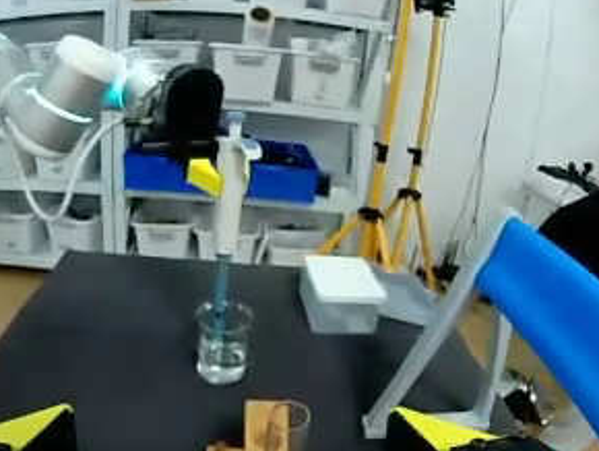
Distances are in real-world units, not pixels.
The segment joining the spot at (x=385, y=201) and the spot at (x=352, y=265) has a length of 189 cm.
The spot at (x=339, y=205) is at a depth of 202 cm.
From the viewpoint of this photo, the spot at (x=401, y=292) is 74 cm away.
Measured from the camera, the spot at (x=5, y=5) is 150 cm away.
